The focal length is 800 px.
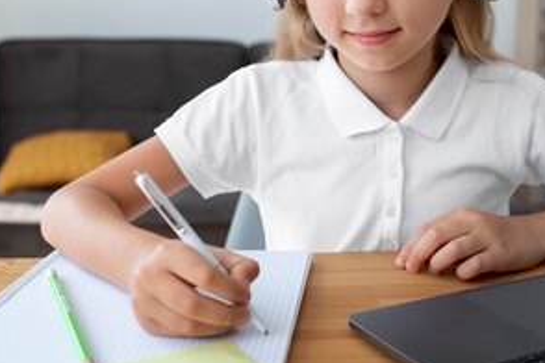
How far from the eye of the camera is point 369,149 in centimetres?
102

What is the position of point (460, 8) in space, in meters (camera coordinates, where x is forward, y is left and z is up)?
(1.03, -0.25, 0.23)

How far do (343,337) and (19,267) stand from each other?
1.13ft

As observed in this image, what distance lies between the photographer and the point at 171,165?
104 cm

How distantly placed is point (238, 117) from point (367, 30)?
0.25 m

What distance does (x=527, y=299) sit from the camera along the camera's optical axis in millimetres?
640

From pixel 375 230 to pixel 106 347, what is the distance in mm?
507

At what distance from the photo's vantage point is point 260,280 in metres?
0.71

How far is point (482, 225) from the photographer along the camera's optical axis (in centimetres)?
74

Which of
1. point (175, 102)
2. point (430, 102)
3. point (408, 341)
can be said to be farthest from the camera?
point (175, 102)

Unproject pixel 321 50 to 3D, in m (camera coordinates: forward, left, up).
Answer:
(1.11, -0.07, 0.18)

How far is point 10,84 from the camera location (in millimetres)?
2923

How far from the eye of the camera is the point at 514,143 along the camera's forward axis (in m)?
1.03

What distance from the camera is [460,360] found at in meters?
0.53

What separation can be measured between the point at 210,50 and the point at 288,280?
7.38ft

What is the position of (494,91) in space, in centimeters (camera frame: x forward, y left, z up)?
(105, -30, 12)

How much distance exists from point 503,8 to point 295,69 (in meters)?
2.66

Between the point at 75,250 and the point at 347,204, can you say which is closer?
the point at 75,250

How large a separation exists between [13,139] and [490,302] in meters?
2.51

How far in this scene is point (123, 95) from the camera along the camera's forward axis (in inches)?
114

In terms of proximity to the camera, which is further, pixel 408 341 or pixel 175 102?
pixel 175 102

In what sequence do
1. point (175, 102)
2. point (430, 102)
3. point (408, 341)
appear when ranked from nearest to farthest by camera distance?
1. point (408, 341)
2. point (430, 102)
3. point (175, 102)

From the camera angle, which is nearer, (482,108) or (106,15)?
(482,108)
